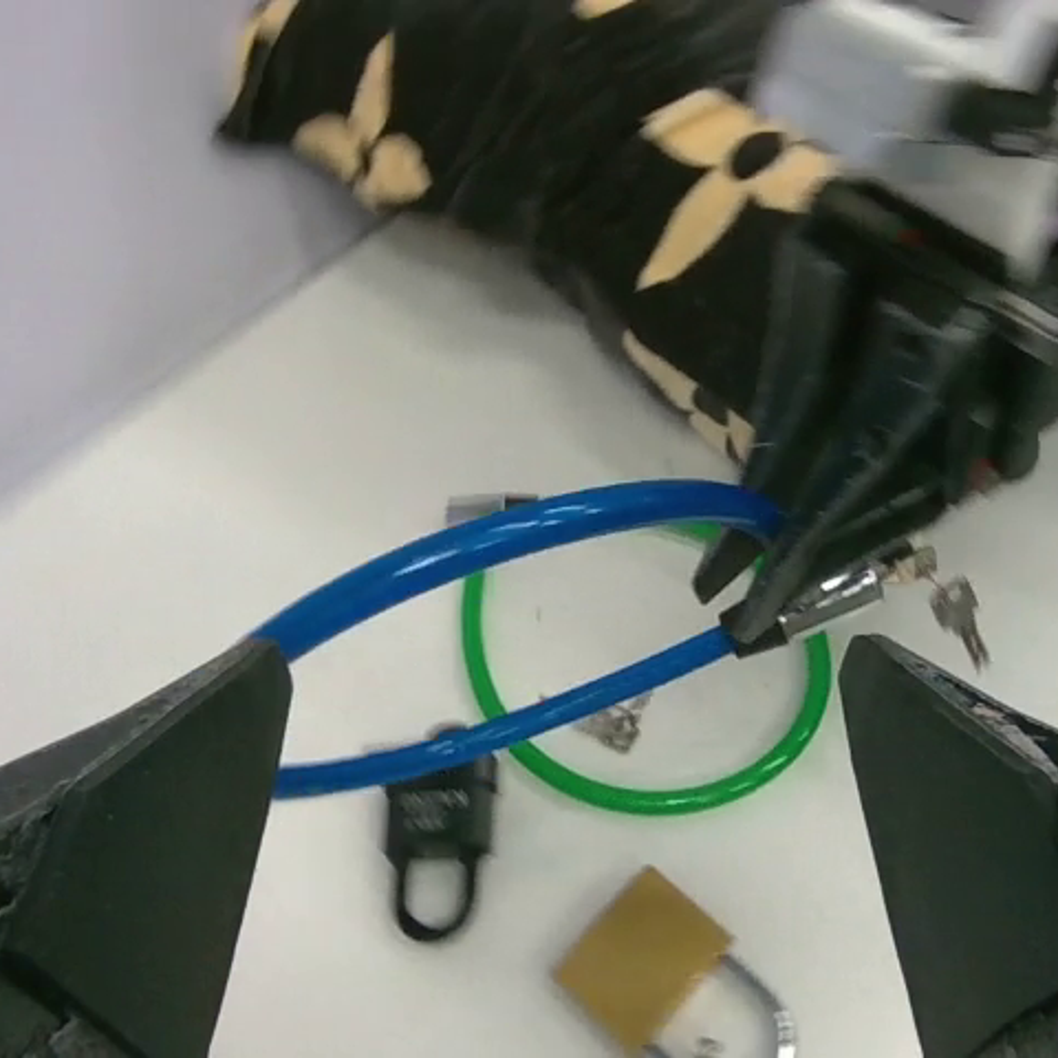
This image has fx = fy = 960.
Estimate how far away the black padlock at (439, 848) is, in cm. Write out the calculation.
True size ~ 4.9 cm
Endpoints: (384, 846), (487, 851)
Size in pixels = sqrt((487 - 384)**2 + (851 - 846)**2) = 103 px
Depth = focal length * true size / size in pixels = 960 * 4.9 / 103 = 45.7 cm
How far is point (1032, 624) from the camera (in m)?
0.511
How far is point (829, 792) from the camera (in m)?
0.466
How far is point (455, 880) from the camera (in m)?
0.459
